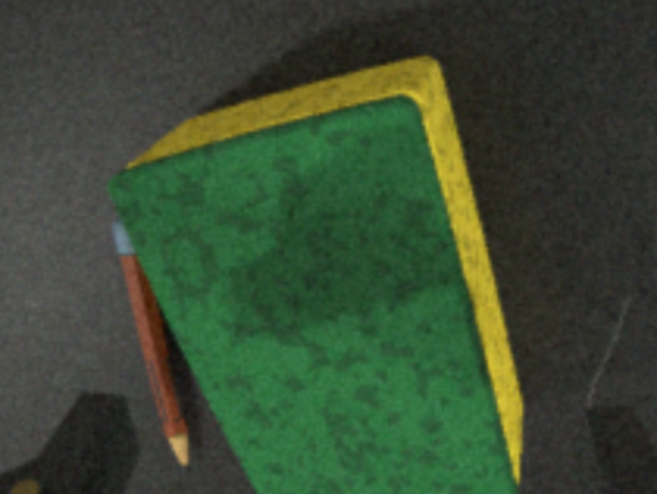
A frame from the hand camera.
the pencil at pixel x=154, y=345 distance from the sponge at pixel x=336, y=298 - 7.8 centimeters
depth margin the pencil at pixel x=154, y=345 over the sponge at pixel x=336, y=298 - 5.8 centimeters
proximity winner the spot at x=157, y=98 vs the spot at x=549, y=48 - the spot at x=549, y=48
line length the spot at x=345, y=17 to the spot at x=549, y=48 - 4.2 centimeters
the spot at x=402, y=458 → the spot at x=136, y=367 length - 9.4 centimeters
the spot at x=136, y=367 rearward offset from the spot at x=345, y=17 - 6.1 centimeters
